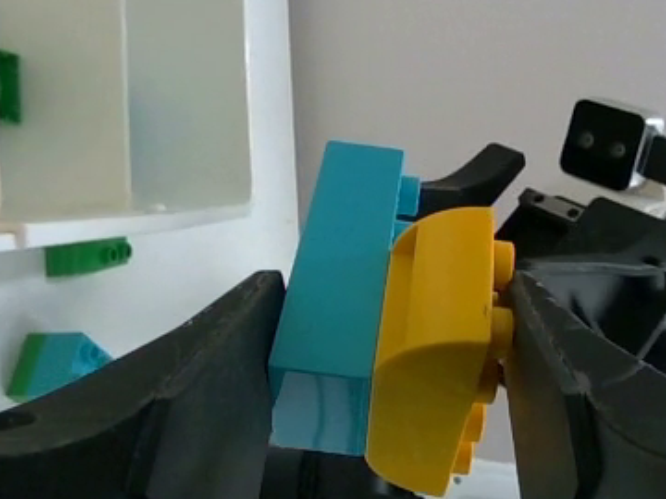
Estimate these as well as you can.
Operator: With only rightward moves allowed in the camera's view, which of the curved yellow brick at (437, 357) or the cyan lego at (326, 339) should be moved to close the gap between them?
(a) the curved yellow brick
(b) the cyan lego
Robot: b
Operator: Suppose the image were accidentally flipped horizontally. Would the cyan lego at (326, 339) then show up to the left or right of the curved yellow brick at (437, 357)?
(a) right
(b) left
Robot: a
